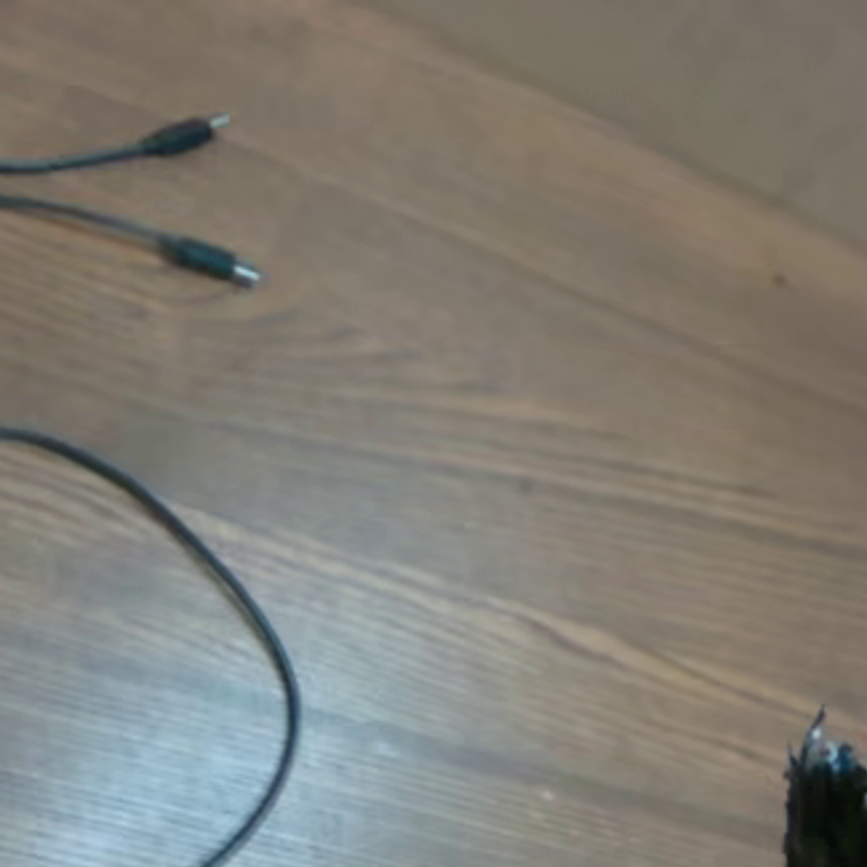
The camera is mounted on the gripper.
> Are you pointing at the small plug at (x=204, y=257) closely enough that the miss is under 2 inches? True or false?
false
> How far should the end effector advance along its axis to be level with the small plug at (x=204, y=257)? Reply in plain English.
In the pointing direction, the distance still to close between the jaws and the small plug at (x=204, y=257) is 14.0 inches.
